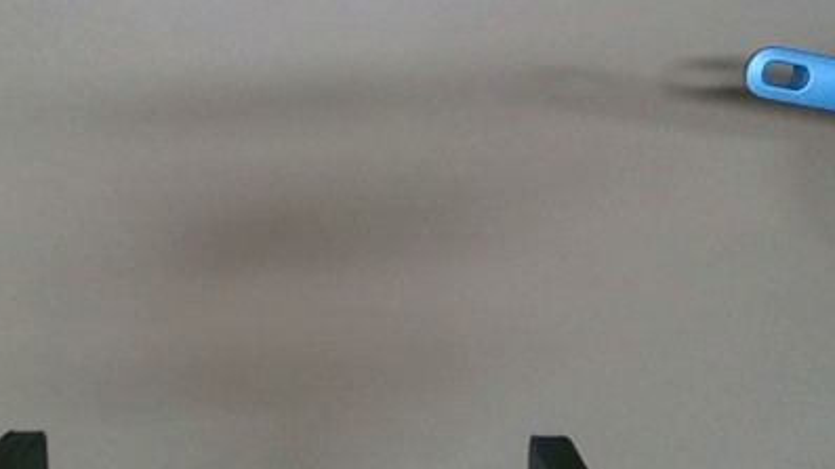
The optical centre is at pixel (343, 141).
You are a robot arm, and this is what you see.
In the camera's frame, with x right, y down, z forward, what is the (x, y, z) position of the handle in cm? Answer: (25.6, -3.9, 47.1)
